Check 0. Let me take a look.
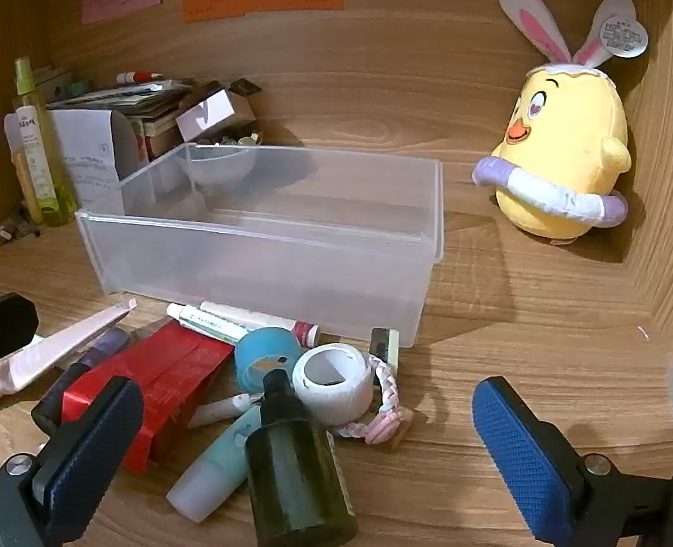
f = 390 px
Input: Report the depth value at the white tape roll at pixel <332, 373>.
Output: 19.8 cm
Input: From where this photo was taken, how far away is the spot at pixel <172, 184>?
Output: 35.2 cm
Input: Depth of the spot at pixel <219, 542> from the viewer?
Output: 14.1 cm
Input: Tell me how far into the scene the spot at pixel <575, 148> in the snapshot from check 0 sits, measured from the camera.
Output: 27.5 cm
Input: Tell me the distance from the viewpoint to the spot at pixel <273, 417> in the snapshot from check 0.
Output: 16.5 cm
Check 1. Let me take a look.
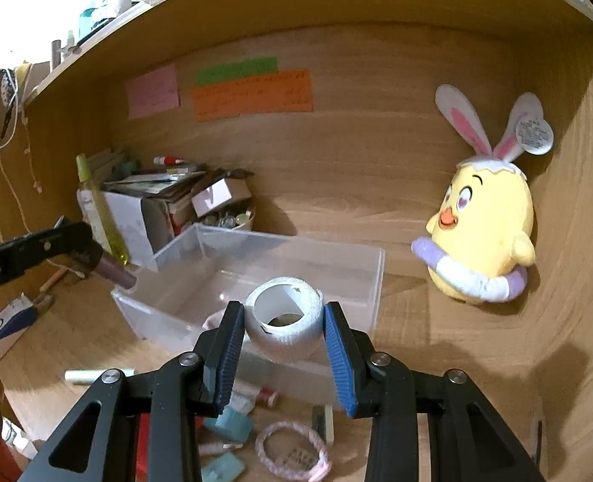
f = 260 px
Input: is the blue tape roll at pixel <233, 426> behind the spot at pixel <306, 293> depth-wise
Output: Yes
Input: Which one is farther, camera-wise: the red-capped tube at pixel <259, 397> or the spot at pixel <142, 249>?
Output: The spot at pixel <142, 249>
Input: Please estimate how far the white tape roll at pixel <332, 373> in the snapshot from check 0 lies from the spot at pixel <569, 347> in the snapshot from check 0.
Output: 17.5 cm
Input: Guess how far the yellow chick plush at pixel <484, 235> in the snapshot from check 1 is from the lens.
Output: 22.2 cm
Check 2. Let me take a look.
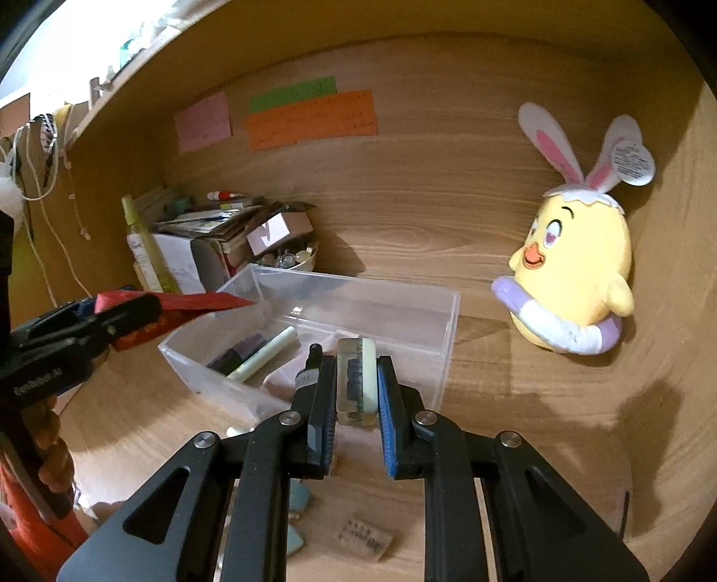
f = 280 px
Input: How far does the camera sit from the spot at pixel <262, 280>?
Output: 33.9 cm
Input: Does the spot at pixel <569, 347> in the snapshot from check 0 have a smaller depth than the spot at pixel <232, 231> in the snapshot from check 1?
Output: Yes
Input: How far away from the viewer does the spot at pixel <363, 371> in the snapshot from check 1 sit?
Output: 7.1 cm
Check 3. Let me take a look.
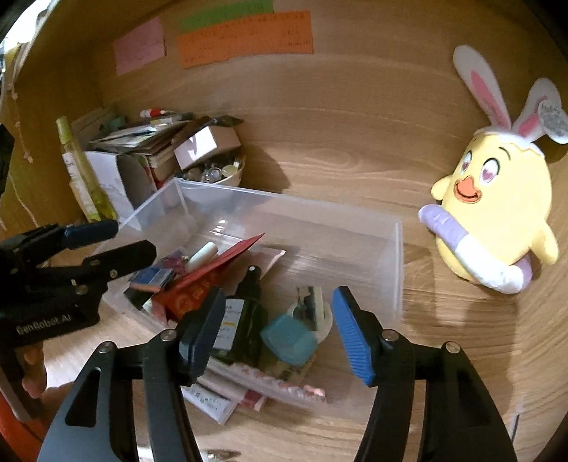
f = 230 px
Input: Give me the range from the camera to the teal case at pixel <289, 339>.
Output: 13.9 cm
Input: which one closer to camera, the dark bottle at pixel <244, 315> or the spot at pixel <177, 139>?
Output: The dark bottle at pixel <244, 315>
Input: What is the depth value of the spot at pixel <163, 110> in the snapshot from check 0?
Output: 38.4 cm
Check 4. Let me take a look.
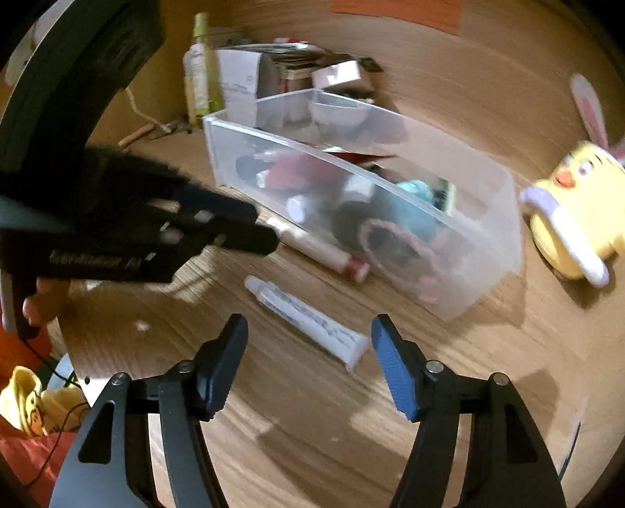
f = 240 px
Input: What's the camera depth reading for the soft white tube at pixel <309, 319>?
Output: 13.8 cm
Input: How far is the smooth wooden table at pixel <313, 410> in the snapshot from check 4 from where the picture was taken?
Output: 11.2 cm
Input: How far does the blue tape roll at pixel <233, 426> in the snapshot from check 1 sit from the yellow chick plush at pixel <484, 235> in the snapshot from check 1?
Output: 28.9 cm
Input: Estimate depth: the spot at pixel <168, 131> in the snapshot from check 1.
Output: 42.5 cm
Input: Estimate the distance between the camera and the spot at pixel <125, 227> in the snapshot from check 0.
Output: 24.0 cm
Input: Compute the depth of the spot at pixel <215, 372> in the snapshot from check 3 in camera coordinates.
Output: 14.7 cm
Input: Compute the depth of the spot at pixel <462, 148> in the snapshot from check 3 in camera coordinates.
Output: 22.3 cm
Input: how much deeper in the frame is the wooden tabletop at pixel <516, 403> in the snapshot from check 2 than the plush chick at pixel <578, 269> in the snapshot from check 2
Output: 3.4 cm
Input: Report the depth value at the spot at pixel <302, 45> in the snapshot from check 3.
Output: 21.2 cm
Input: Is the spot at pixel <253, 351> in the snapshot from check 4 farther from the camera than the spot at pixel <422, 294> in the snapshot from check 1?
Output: No
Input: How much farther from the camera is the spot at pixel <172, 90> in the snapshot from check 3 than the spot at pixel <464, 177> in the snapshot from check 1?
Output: 4.2 cm
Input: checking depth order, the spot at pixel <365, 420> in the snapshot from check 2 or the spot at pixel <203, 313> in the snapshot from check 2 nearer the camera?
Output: The spot at pixel <365, 420> in the snapshot from check 2
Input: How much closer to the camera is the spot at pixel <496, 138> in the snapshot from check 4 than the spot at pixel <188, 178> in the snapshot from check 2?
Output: 19.9 cm
